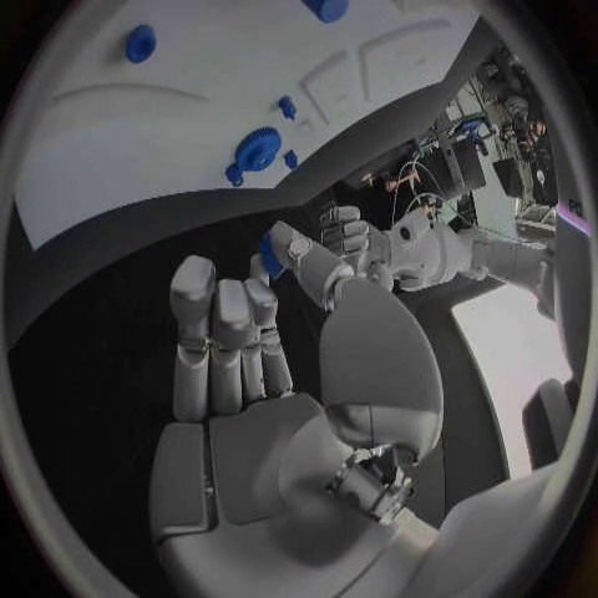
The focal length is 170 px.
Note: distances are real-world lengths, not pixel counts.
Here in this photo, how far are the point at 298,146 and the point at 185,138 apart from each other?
0.600 feet

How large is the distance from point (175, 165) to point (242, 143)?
0.250 feet

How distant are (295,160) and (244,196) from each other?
0.443 ft

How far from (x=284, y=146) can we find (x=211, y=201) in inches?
5.59

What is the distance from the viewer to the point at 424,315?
183.3 cm

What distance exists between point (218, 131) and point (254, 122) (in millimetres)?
40

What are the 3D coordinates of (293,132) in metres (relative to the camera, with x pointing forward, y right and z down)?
(0.188, -0.001, -0.182)

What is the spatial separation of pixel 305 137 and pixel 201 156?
6.33 inches

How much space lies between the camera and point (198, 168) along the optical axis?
15.1 centimetres

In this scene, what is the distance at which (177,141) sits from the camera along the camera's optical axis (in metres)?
0.10

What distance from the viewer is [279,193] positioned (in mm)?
428

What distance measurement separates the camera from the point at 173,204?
18.4cm

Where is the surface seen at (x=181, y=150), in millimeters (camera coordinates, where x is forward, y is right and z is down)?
(111, -105, -110)

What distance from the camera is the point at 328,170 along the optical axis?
440 mm

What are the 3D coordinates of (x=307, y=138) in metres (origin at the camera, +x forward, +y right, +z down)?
(0.220, 0.020, -0.201)

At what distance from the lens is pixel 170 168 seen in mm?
121

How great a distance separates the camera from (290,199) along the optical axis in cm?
55.0

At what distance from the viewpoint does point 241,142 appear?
0.15 meters
